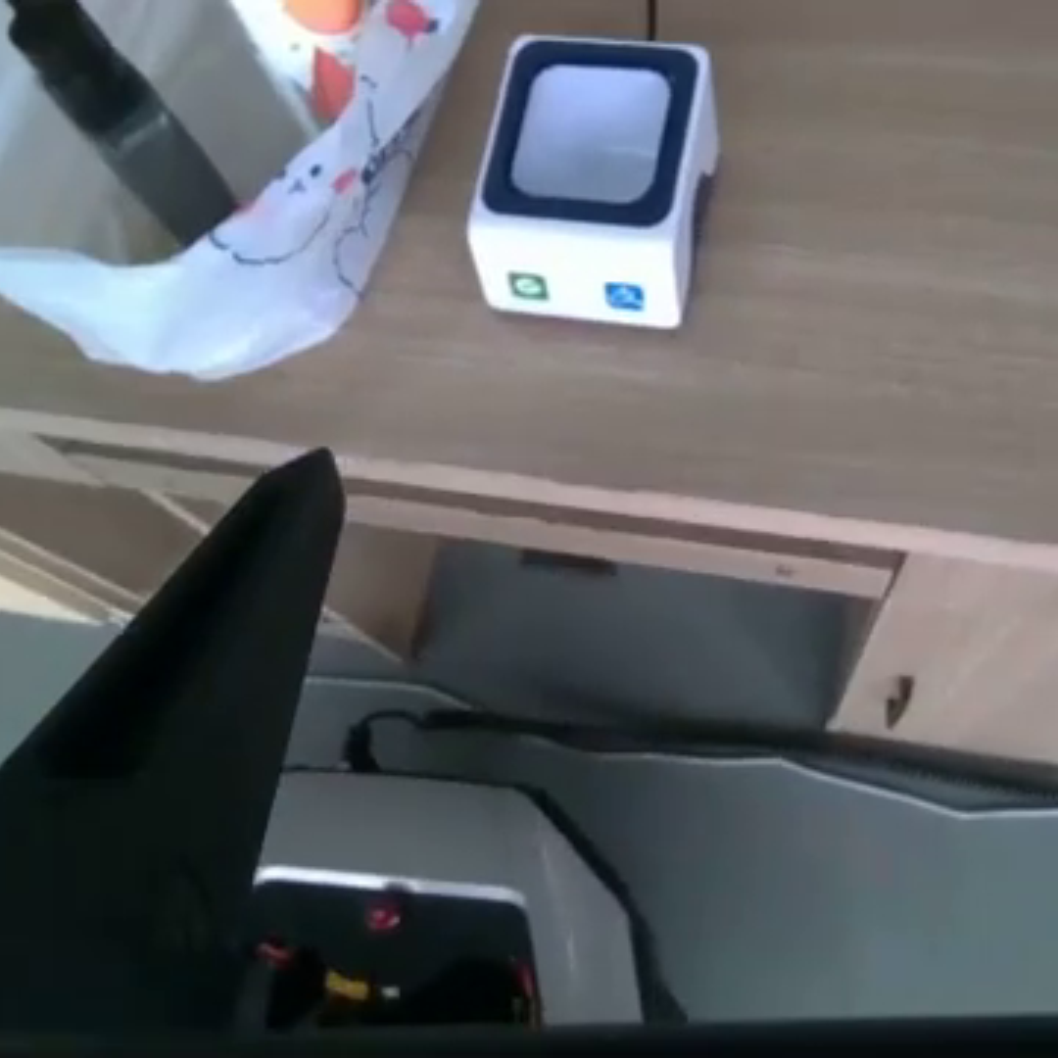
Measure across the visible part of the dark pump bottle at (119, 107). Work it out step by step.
True size ≈ 3.4 cm
Opposite edges: (86, 135), (147, 85)
Size in pixels = √((147 - 86)² + (135 - 85)²) = 79 px
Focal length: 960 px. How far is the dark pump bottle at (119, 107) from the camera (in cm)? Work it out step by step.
Depth = focal length × true size / size in pixels = 960 × 3.4 / 79 = 41.3 cm
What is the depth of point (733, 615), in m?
1.093
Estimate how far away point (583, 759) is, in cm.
107.4
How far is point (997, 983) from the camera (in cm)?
95.7
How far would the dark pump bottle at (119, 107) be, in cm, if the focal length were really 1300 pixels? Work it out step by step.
Depth = focal length × true size / size in pixels = 1300 × 3.4 / 79 = 55.9 cm
